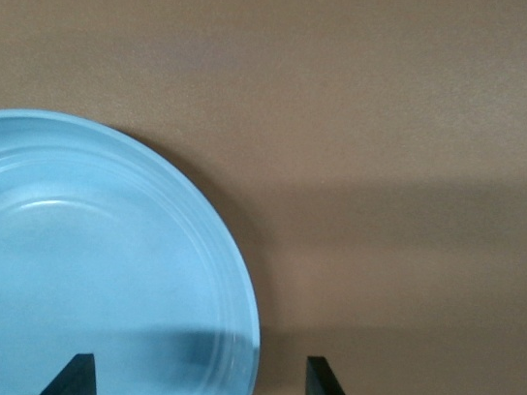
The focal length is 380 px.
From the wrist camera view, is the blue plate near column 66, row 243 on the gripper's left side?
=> Yes
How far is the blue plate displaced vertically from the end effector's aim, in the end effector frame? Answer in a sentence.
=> Relative to where the jaws point in the wrist view, the blue plate is 0.051 m up.
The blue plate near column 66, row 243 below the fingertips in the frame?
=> No.
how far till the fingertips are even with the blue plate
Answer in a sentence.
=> Counting only the direction the gripper points, the blue plate is ahead of the jaw tips by 0.026 m.
